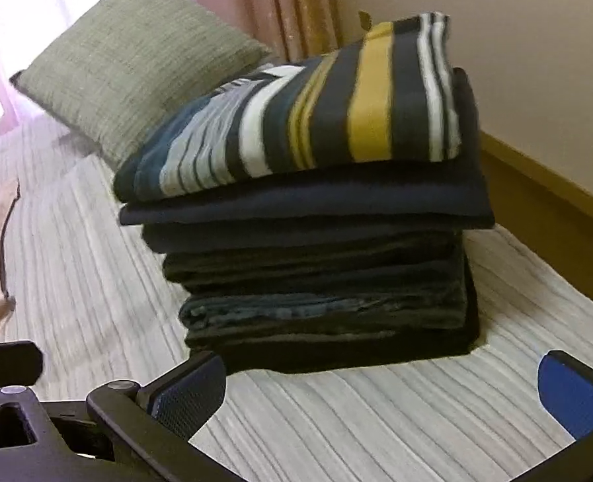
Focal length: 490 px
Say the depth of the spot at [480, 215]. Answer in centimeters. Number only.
40.6
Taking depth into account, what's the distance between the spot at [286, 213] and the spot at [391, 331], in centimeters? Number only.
18.9
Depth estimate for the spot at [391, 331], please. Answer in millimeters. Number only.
517
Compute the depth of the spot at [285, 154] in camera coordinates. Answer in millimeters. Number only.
398
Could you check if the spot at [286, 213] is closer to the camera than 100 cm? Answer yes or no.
Yes.
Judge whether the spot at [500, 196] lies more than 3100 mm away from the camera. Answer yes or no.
No.
